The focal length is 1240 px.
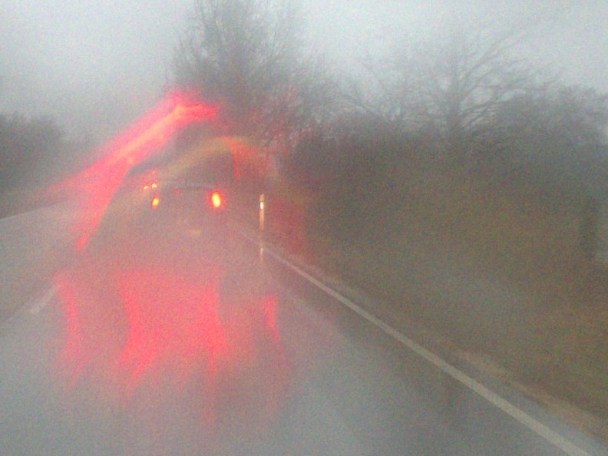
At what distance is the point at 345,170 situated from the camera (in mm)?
37328

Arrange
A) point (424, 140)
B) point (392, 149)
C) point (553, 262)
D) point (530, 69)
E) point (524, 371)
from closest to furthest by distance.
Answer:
1. point (524, 371)
2. point (553, 262)
3. point (530, 69)
4. point (424, 140)
5. point (392, 149)

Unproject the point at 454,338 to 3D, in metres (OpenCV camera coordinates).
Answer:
(1.49, 1.05, 12.66)

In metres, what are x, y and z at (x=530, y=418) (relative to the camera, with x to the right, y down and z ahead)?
(1.47, 1.18, 8.36)

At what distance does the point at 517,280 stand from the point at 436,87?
30.5 ft

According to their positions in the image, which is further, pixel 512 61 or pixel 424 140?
pixel 424 140

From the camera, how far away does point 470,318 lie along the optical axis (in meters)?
14.3

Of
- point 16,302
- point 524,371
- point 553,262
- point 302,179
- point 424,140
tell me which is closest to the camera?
point 524,371

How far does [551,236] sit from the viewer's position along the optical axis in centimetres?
2253

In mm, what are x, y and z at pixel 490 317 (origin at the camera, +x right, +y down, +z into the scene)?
(2045, 931, 13987)

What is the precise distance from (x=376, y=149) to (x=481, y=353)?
92.5 feet

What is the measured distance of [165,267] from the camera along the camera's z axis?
74.1ft

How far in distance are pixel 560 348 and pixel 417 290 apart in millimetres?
4503

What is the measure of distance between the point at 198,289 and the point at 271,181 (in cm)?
1607

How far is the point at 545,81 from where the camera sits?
29421 millimetres

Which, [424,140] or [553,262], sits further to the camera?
[424,140]

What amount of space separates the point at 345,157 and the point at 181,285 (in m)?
15.3

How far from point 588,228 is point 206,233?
22.0 feet

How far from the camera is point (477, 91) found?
30384mm

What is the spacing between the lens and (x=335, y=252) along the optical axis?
24683 millimetres

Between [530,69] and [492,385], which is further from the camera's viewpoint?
[530,69]

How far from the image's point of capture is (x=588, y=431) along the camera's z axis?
26.4ft

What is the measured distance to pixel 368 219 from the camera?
3433cm
